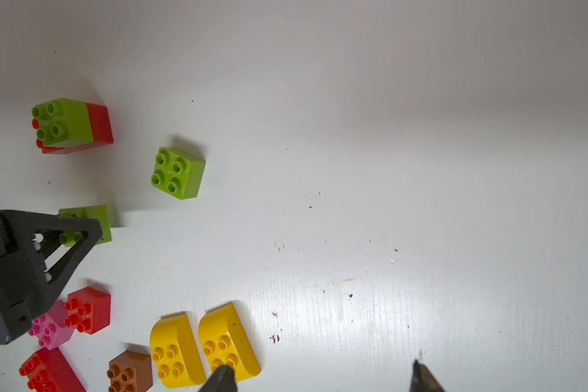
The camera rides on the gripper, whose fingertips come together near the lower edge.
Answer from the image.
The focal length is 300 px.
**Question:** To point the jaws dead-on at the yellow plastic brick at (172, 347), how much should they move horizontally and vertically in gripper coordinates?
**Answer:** 12.7 cm left; 12.8 cm down

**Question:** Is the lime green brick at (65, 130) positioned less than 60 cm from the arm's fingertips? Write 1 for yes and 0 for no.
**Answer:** 1

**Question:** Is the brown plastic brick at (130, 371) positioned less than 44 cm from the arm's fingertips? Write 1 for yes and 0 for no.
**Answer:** 1

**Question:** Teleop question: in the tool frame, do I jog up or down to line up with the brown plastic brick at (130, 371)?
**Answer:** down

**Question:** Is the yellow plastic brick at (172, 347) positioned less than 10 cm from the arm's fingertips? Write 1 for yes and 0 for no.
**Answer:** 0

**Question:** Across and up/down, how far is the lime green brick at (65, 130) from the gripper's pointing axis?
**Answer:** 20.6 cm left; 3.6 cm up

